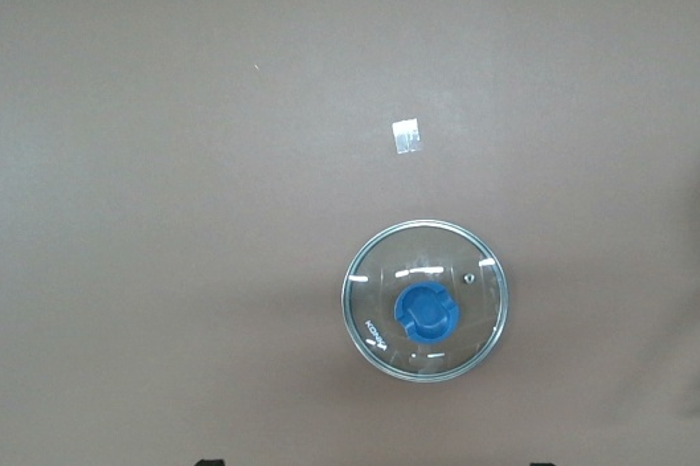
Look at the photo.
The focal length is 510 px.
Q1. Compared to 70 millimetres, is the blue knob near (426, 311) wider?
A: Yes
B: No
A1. B

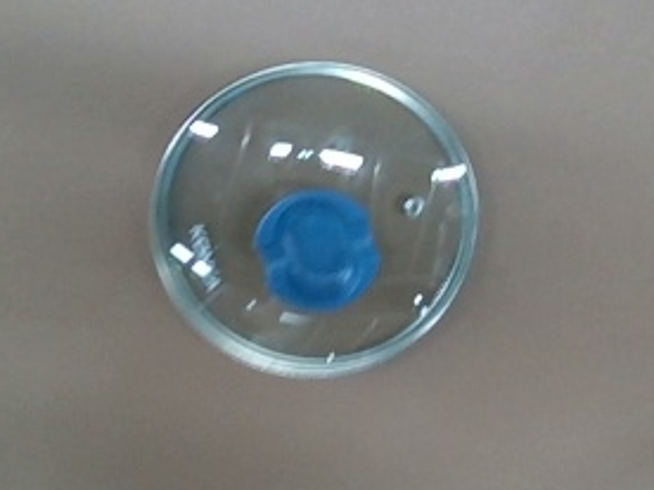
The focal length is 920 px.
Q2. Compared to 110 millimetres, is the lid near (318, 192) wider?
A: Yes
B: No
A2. A

